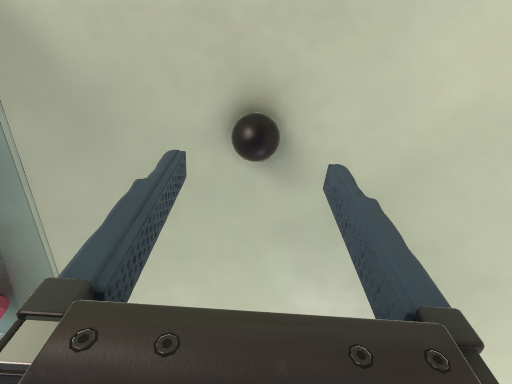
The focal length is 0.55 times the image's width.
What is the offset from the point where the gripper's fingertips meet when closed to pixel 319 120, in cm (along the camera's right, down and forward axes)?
(4.8, -4.2, 5.0)

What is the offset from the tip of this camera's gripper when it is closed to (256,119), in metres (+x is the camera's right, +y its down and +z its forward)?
(0.000, -0.036, 0.026)

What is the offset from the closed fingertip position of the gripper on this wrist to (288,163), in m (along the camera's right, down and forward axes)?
(0.026, -0.011, 0.068)

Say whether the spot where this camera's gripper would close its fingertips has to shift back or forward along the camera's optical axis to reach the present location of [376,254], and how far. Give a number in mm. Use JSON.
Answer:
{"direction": "back", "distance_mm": 69}

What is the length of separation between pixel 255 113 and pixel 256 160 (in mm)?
32

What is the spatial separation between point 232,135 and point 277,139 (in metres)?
0.03

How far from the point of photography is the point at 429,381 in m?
0.05

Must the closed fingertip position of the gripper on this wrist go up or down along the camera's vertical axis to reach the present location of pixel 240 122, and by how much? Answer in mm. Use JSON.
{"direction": "up", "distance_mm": 35}

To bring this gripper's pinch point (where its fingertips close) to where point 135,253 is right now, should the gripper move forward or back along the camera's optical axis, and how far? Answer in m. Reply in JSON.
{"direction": "back", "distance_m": 0.074}

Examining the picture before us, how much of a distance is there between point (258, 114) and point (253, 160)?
3.2 cm

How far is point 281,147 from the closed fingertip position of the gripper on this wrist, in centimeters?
6.8

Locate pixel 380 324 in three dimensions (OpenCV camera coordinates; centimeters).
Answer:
(2.7, 2.9, 6.2)

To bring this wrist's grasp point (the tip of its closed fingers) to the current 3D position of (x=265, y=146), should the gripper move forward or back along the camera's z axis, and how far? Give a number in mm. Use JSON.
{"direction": "forward", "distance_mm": 27}

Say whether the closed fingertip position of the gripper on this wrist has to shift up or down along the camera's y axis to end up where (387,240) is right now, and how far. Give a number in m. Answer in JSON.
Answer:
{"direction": "down", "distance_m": 0.030}

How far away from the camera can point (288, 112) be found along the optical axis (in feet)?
0.71

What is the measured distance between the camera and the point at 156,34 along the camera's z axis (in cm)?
19.0

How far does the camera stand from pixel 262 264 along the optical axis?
11.49 inches

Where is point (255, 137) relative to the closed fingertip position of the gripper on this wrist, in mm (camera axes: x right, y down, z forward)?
(-1, -24, 23)

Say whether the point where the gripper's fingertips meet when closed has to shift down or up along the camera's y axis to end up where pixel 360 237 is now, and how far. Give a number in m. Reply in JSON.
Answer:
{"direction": "down", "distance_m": 0.030}

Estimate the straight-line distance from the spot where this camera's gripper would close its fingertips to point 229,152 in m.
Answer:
0.07
